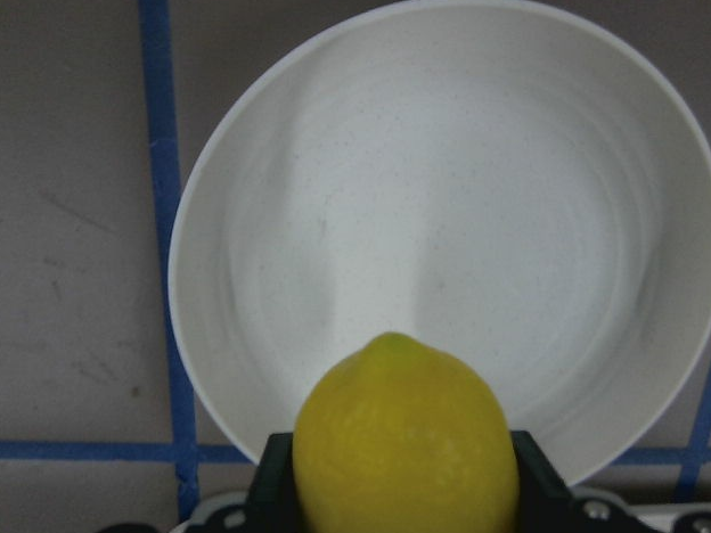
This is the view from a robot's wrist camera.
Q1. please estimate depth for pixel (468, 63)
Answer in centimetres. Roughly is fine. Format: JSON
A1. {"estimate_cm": 18}

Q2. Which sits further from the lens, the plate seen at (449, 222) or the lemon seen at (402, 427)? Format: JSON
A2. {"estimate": "plate"}

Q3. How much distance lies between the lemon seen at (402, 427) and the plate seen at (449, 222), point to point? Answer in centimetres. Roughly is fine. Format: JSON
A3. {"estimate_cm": 10}

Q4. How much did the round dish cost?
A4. I can't tell its price from the photo.

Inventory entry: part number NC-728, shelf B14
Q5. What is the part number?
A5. The part number is NC-728.

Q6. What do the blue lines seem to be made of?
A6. Adhesive tape, it seems.

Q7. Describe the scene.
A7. A yellow lemon is held in a dark gripper at the bottom of the view, over the edge of an empty white round dish. The dish sits on a greyish surface marked with blue lines.

